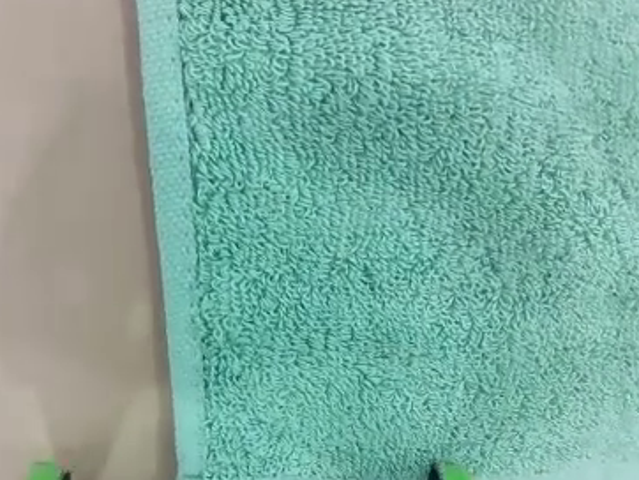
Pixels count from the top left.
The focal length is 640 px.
I want to know how far the point at (323, 219) is from the camera. Use m. Just the number.

0.127

I want to know how far the point at (82, 13) is from the camera. Use m. Just the number.

0.109

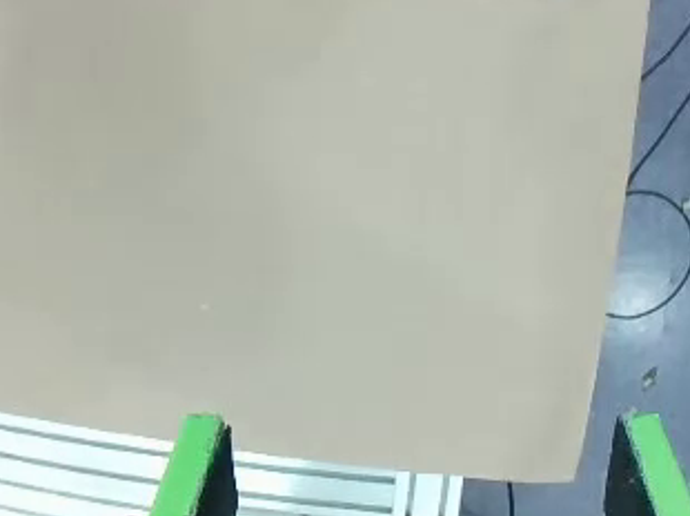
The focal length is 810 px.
I want to know how far the point at (3, 437) is from the camera. Use m. Just the number.

0.731

I want to know how far the point at (303, 292) is from the camera. Use m. Just the number.

0.539

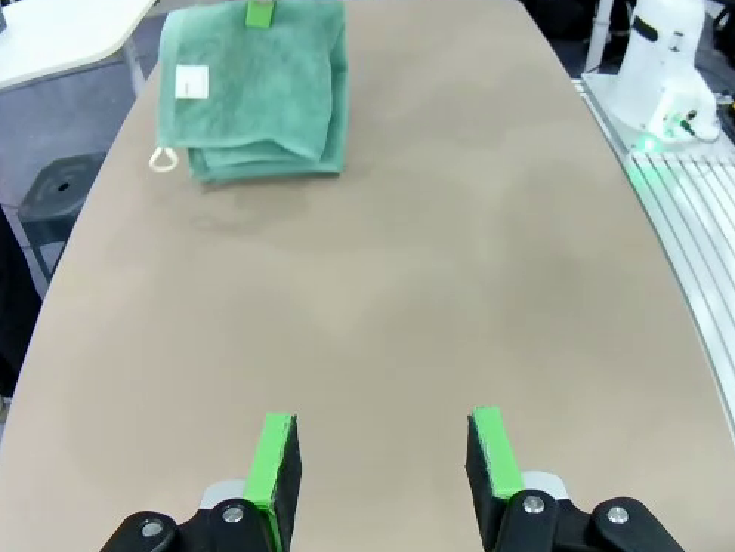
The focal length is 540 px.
I want to know how far the point at (689, 179) is from the camera. Use m. Just the number.

0.733

I want to know how far the point at (373, 523) is from the camera. Use m. Just the number.

0.326

